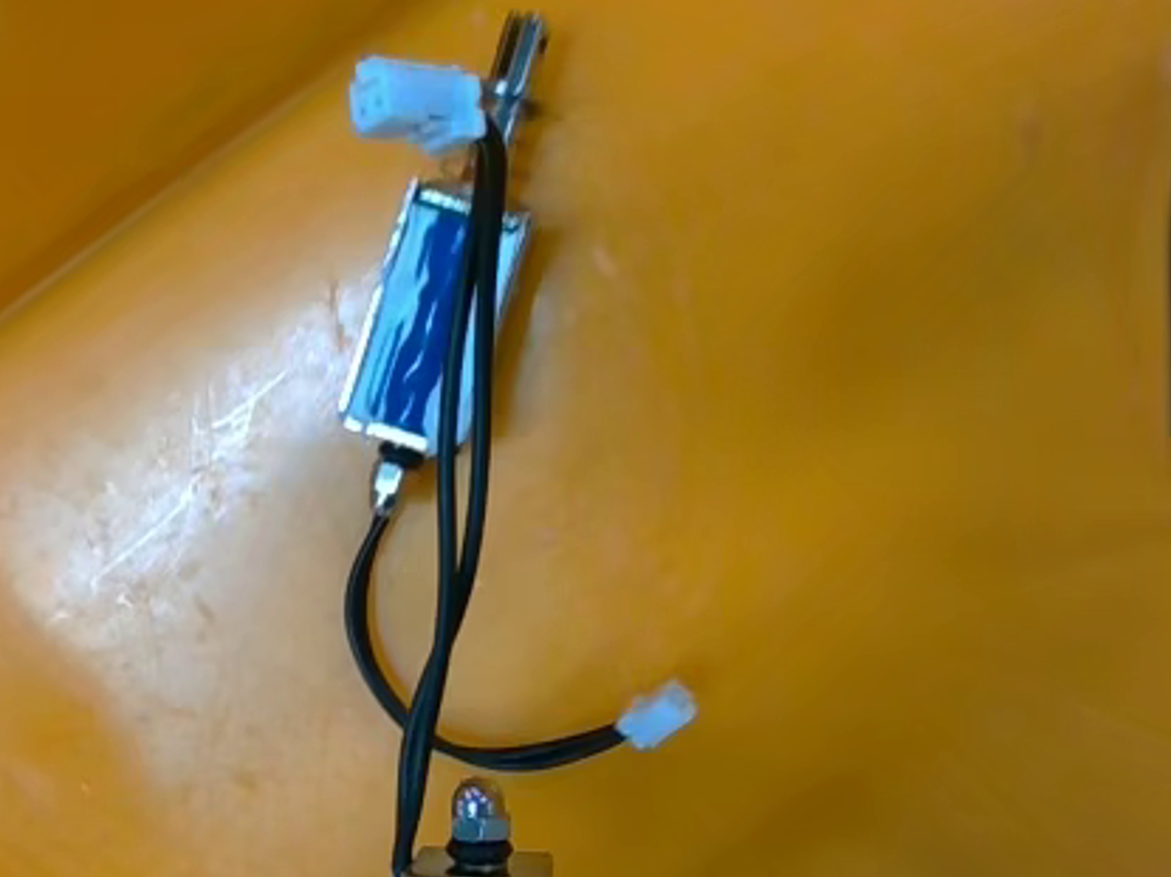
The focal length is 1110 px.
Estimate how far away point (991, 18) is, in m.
0.132
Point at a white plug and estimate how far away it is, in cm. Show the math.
Location: (438, 111)
Edges: (352, 98), (484, 115)
Size in pixels = √((484 - 352)² + (115 - 98)²) = 133 px
Real size ≈ 1.6 cm
Distance = focal length × real size / size in pixels = 1110 × 1.6 / 133 = 13.4 cm
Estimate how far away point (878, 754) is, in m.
0.143
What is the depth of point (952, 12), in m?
0.132
